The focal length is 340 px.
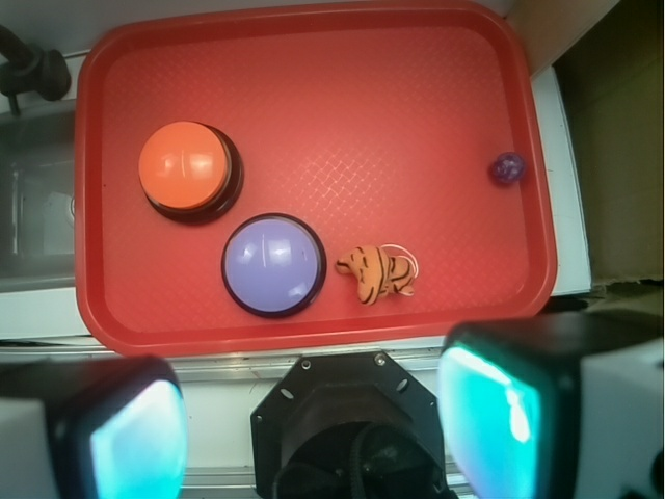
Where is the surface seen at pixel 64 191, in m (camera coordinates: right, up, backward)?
(-0.239, 0.060, -0.313)

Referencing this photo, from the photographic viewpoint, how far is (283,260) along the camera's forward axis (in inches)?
10.75

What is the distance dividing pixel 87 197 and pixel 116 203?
0.025 meters

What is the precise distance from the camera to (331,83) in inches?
12.36

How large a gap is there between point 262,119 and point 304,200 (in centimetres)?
8.5

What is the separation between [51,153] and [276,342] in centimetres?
28.6

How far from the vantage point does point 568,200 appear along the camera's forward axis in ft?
1.015

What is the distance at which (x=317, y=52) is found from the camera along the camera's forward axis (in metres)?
0.317

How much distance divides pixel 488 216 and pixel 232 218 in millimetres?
231

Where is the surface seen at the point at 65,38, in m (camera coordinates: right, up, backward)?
(-0.246, 0.212, -0.306)

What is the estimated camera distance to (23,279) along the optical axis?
30.6 cm

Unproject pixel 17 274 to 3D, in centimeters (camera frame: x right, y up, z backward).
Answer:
(-28.7, -2.0, -30.7)

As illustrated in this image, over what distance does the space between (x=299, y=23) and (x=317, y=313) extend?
0.269 m

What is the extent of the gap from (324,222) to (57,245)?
252 mm

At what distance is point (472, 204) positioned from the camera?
0.306 m

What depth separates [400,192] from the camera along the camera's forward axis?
0.307 m

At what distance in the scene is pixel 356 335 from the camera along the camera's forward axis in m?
0.280

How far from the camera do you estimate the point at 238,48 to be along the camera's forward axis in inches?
12.45
